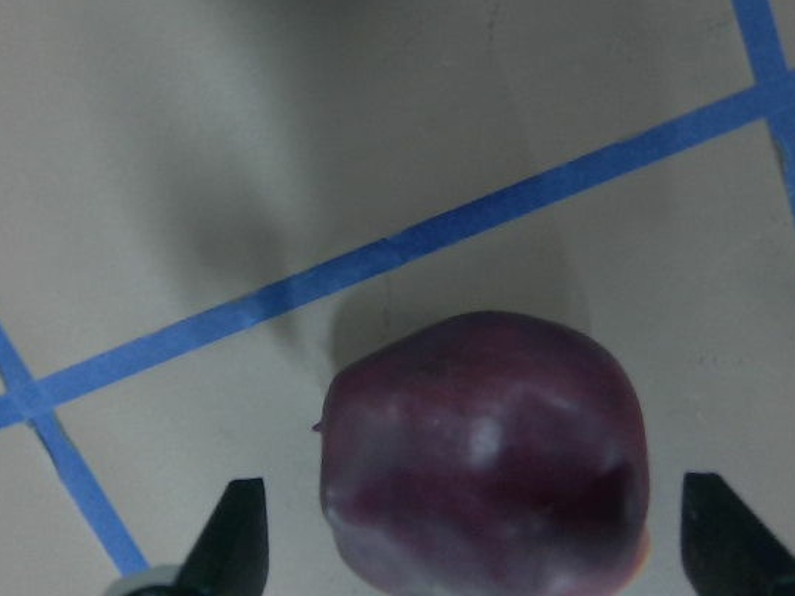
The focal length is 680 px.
Q1. up or down in the cam view to aim at the dark maroon apple located at (487,455)
A1. Up.

Q2. How far must the arm move sideways so the gripper is aligned with the dark maroon apple located at (487,455)?
A2. 0.3 centimeters right.

Q3. What's the z-distance of the dark maroon apple located at (487,455) from the camera?
A3. 15.2 centimeters.

